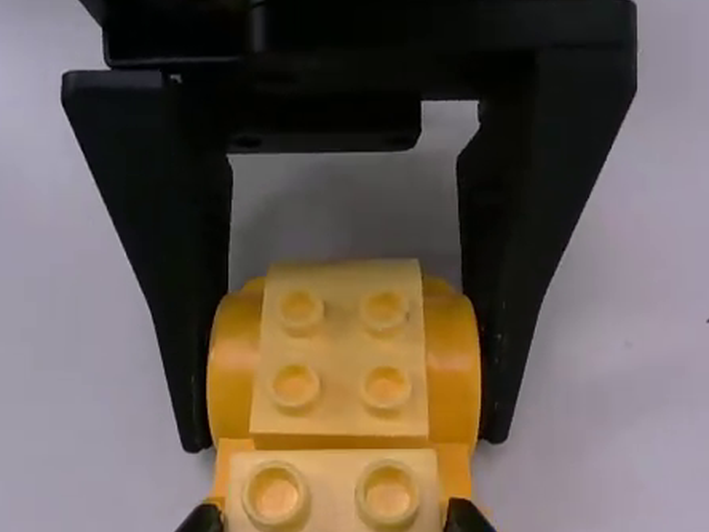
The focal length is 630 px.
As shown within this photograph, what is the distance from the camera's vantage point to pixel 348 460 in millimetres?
96

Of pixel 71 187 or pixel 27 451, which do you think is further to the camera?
pixel 71 187

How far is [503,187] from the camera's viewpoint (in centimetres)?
12.3

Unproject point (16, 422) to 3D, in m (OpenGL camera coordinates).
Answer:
(-0.086, -0.040, -0.153)

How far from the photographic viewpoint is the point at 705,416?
0.489ft

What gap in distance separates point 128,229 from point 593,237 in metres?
0.129

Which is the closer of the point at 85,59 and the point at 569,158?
the point at 569,158

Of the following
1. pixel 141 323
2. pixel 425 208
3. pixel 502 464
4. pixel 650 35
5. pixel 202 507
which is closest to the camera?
pixel 202 507

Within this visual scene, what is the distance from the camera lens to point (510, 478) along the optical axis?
141mm

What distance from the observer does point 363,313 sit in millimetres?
114

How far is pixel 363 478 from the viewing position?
92 mm

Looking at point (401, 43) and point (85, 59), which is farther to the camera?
point (85, 59)

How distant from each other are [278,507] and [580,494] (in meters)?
0.080

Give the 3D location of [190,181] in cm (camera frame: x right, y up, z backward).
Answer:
(-3.1, 1.6, -11.8)

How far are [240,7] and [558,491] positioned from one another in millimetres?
120

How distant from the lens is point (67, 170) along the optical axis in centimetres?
20.7

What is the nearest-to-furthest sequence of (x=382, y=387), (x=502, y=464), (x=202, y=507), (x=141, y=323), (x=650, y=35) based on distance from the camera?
1. (x=202, y=507)
2. (x=382, y=387)
3. (x=502, y=464)
4. (x=141, y=323)
5. (x=650, y=35)

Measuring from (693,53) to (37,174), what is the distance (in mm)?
232

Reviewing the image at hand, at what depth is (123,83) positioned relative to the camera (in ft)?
0.356

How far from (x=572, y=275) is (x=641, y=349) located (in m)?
0.027

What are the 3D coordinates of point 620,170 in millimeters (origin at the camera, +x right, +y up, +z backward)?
(82, 29, -198)

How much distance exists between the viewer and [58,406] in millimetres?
156

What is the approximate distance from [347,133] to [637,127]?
112mm
